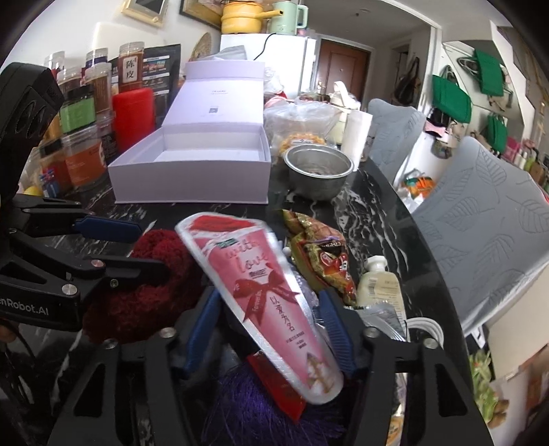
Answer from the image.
lens-to-spot at (258, 230) distance	123 millimetres
Euclidean distance the spot at (179, 218) to the spot at (161, 246)	121 millimetres
the spot at (179, 218) observed depth	233 millimetres
the spot at (204, 209) camera distance	251 millimetres
the spot at (190, 167)/the spot at (352, 90) farther from lens	the spot at (352, 90)
the spot at (399, 100) depth estimate	1556 millimetres
